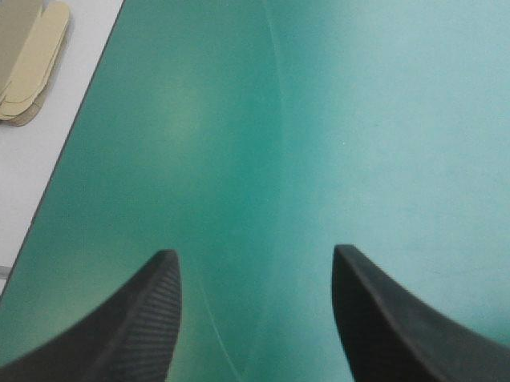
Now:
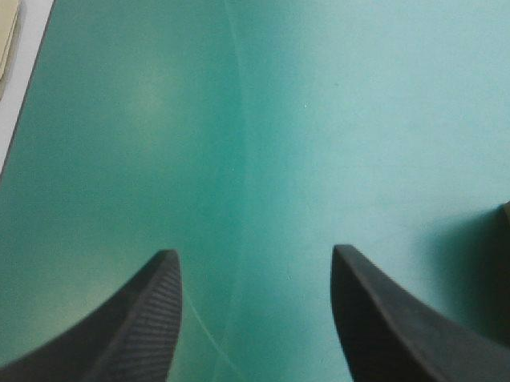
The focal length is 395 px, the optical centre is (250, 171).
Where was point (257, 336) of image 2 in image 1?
[281, 369]
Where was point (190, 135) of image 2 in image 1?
[224, 157]
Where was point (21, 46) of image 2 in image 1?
[66, 59]
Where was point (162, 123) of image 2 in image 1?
[197, 143]
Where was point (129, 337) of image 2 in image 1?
on the gripper
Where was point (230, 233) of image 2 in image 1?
[259, 259]
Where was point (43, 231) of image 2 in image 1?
[73, 242]
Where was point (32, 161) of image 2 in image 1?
[68, 171]
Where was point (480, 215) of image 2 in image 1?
out of view
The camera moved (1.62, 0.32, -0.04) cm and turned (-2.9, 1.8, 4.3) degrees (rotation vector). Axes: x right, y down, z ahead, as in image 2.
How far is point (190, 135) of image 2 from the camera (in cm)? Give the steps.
Match in image 1: (224, 157)
Lens distortion: small
Without the rotation = (224, 157) rotated by (2.9, -1.8, -4.3) degrees = (210, 139)
Parallax in x = 210 − 190 = 20 px
Pixels from centre = 210 − 250 = -40 px
Depth = (focal length × move right − pixels from centre × move ahead) ÷ parallax = (395 × 1.62 − (-40) × (-0.04)) ÷ 20 = (639.9 − 1.6) ÷ 20 = 638.3 ÷ 20 = 31.9 cm
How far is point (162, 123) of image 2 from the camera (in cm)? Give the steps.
Match in image 1: (197, 143)
Lens distortion: small
Without the rotation = (197, 143) rotated by (2.9, -1.8, -4.3) degrees = (181, 127)
Parallax in x = 181 − 162 = 19 px
Pixels from centre = 181 − 250 = -69 px
Depth = (focal length × move right − pixels from centre × move ahead) ÷ parallax = (395 × 1.62 − (-69) × (-0.04)) ÷ 19 = (639.9 − 2.76) ÷ 19 = 637.14 ÷ 19 = 33.5 cm
